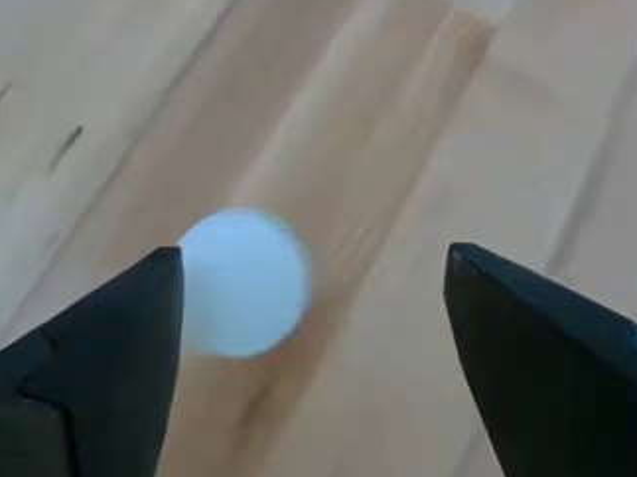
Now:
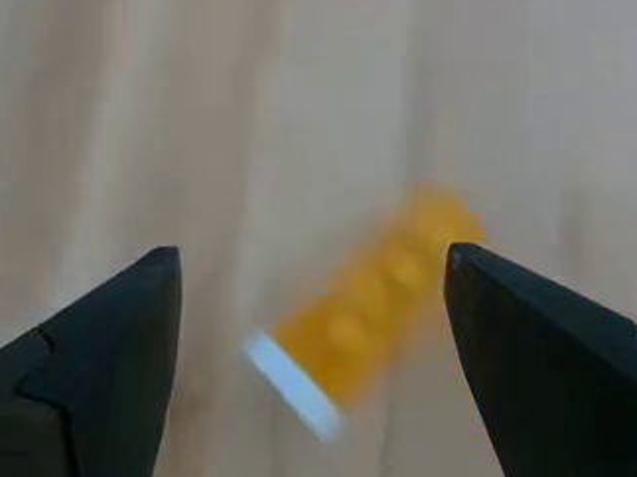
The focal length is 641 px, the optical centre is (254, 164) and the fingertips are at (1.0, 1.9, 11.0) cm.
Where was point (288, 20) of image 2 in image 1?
[482, 103]
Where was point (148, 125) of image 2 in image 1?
[323, 141]
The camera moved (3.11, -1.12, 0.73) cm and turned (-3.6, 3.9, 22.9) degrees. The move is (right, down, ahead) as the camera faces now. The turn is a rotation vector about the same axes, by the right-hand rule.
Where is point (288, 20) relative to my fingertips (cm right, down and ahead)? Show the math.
Match in image 1: (482, 103)
Lens distortion: small
Corrected for the turn = (482, 103) rotated by (3.6, -3.9, -22.9) degrees = (389, -10)
Parallax in x = 389 - 288 = 101 px
Pixels from centre = 389 - 254 = 135 px
Depth = (focal length * move right - pixels from centre * move ahead) / parallax = (641 * 3.11 - 135 * 0.73) / 101 = (1993.51 - 98.55) / 101 = 1894.96 / 101 = 18.8 cm
Right of the camera = (x - centre x) * depth / focal length = (288 - 254) * 18.8 / 641 = 1.0 cm
Down from the camera = (y - centre y) * depth / focal length = (20 - 164) * 18.8 / 641 = -4.2 cm
From the fingertips = (right, down, depth) - fingertips = (1.0, -4.2, 18.8) - (1.0, 1.9, 11.0) = (0.0, -6.1, 7.8) cm
Between the fingers? no
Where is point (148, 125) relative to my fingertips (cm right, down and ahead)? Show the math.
Match in image 1: (323, 141)
Lens distortion: small
Corrected for the turn = (323, 141) rotated by (3.6, -3.9, -22.9) degrees = (258, 85)
Parallax in x = 258 - 148 = 110 px
Pixels from centre = 258 - 254 = 4 px
Depth = (focal length * move right - pixels from centre * move ahead) / parallax = (641 * 3.11 - 4 * 0.73) / 110 = (1993.51 - 2.92) / 110 = 1990.59 / 110 = 18.1 cm
Right of the camera = (x - centre x) * depth / focal length = (148 - 254) * 18.1 / 641 = -3.0 cm
Down from the camera = (y - centre y) * depth / focal length = (125 - 164) * 18.1 / 641 = -1.1 cm
From the fingertips = (right, down, depth) - fingertips = (-3.0, -1.1, 18.1) - (1.0, 1.9, 11.0) = (-4.0, -3.0, 7.1) cm
Between the fingers? no
